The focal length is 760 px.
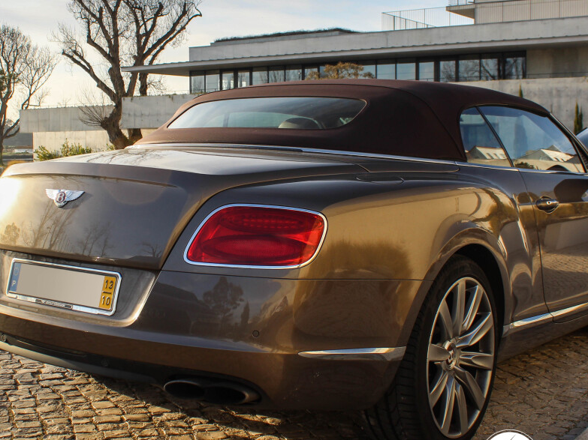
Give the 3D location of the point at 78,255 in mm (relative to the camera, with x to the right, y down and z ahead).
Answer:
(-808, 136, 2807)

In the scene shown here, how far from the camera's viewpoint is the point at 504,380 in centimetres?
435

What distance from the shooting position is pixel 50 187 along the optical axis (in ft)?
9.80

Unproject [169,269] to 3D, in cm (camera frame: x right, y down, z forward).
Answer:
(-44, 17, 264)

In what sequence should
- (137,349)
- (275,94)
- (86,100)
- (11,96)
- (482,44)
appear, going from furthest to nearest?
(11,96)
(86,100)
(482,44)
(275,94)
(137,349)

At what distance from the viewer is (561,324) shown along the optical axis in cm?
422

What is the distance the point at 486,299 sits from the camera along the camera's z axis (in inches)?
135

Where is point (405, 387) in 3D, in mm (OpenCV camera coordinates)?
(423, 637, 2962)

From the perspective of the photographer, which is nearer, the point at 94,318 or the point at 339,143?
the point at 94,318

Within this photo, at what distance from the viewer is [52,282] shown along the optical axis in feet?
9.49

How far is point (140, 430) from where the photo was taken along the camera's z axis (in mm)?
3391

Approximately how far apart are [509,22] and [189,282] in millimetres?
36757

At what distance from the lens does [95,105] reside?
49.4 m

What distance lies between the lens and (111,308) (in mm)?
2730

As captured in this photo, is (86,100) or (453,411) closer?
(453,411)

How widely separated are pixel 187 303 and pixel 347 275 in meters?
0.57

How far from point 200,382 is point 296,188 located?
30.0 inches

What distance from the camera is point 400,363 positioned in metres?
2.94

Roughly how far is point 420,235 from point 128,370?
47.8 inches

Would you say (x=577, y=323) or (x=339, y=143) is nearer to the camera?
(x=339, y=143)

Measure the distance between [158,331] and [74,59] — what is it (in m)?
50.5

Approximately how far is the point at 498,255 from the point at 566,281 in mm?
914

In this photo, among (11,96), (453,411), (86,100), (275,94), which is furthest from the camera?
(11,96)
